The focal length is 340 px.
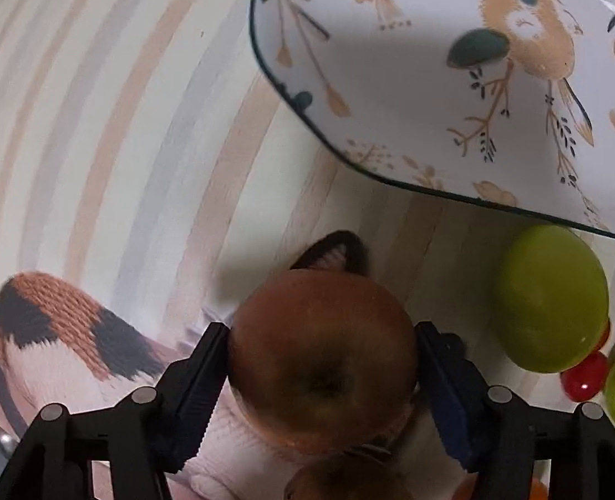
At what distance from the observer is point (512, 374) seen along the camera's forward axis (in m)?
0.14

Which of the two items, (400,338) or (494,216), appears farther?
(494,216)

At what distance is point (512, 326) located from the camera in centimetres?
11.1

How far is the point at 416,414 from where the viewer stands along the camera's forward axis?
0.14m

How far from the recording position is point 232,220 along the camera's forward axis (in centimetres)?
13.9

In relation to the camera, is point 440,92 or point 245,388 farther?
point 440,92

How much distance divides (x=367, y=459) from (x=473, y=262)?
0.353 feet

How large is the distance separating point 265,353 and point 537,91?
0.538ft

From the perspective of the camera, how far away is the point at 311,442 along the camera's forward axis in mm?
95

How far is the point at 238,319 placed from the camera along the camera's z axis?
0.11 m

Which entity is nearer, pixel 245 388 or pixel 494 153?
pixel 245 388

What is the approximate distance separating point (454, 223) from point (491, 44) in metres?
0.09

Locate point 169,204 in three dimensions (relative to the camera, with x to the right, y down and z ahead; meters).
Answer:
(-0.060, -0.019, 0.138)

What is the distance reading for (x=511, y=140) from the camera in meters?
0.13

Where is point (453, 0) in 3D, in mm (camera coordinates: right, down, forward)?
(67, -115, 116)

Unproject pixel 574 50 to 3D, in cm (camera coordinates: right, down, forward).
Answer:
(14.2, -10.5, 11.5)

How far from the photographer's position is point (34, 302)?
0.14 metres

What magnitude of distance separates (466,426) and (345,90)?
0.405ft

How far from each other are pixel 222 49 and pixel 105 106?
0.211 feet

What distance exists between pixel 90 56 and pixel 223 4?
0.08m

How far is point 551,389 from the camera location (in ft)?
0.47
